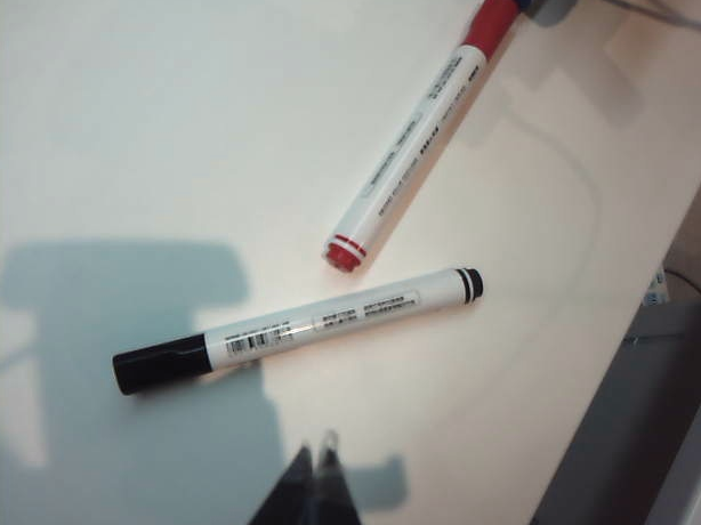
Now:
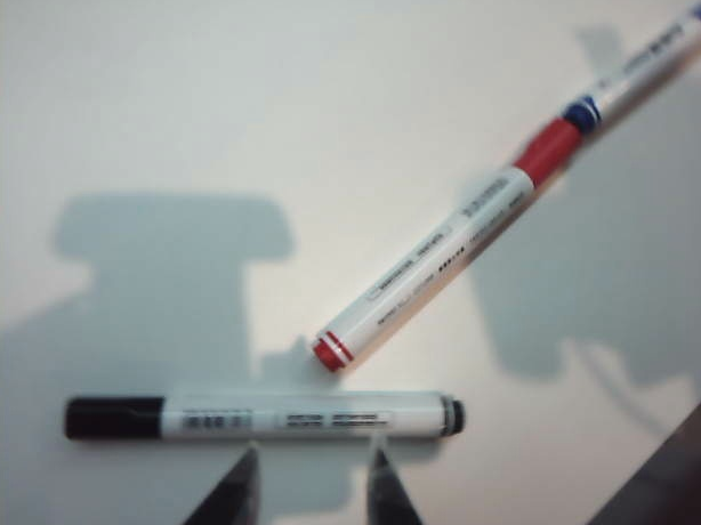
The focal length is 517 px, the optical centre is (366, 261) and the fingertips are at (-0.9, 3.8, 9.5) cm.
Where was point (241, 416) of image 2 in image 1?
[280, 329]
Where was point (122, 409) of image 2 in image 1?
[166, 351]
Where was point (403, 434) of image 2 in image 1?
[432, 307]
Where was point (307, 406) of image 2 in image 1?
[338, 305]
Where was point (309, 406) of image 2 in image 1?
[340, 305]
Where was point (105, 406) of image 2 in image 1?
[150, 351]
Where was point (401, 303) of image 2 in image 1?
[395, 191]
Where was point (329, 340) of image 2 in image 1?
[339, 242]
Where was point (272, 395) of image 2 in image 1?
[302, 305]
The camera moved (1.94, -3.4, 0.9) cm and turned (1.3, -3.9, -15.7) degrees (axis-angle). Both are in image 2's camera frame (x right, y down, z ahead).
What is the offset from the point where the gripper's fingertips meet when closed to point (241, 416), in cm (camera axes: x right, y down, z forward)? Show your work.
In image 1: (280, 329)
Lens distortion: small
Without the rotation = (280, 329) rotated by (-1.3, 3.9, 15.7) degrees = (299, 319)
Shift in y = 319 - 416 = -97 px
Pixels from centre = 319 - 261 = 58 px
Depth = (focal length * move down - pixels from centre * move ahead) / shift = (517 * (-3.4) - 58 * 0.9) / (-97) = (-1757.8 - 52.2) / (-97) = -1810 / (-97) = 18.7 cm
Right of the camera = (x - centre x) * depth / focal length = (241 - 366) * 18.7 / 517 = -4.5 cm
Down from the camera = (y - centre y) * depth / focal length = (416 - 261) * 18.7 / 517 = 5.6 cm
Offset = (right, down, depth) - fingertips = (-4.5, 5.6, 18.7) - (-0.9, 3.8, 9.5) = (-3.6, 1.8, 9.2) cm
Between the fingers? no
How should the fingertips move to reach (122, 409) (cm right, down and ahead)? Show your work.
In image 1: (166, 351)
Lens distortion: small
Without the rotation = (166, 351) rotated by (-1.3, 3.9, 15.7) degrees = (187, 309)
Shift in y = 309 - 409 = -100 px
Pixels from centre = 309 - 261 = 48 px
Depth = (focal length * move down - pixels from centre * move ahead) / shift = (517 * (-3.4) - 48 * 0.9) / (-100) = (-1757.8 - 43.2) / (-100) = -1801 / (-100) = 18.0 cm
Right of the camera = (x - centre x) * depth / focal length = (122 - 366) * 18.0 / 517 = -8.5 cm
Down from the camera = (y - centre y) * depth / focal length = (409 - 261) * 18.0 / 517 = 5.2 cm
Offset = (right, down, depth) - fingertips = (-8.5, 5.2, 18.0) - (-0.9, 3.8, 9.5) = (-7.6, 1.4, 8.5) cm
Between the fingers? no
